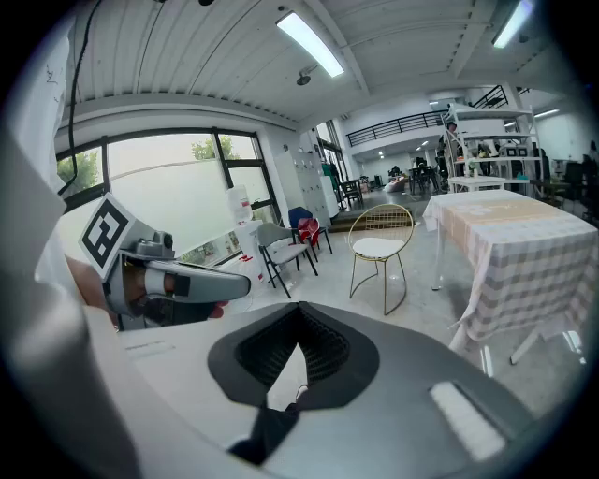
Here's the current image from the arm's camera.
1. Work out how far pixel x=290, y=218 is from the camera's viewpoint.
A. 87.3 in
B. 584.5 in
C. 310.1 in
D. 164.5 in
A.
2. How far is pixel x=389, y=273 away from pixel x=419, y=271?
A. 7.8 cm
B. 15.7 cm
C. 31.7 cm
C.
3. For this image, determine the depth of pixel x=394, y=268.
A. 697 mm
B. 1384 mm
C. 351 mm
B.
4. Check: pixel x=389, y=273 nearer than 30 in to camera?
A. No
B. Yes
A.
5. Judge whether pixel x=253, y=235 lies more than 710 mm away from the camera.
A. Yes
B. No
A.
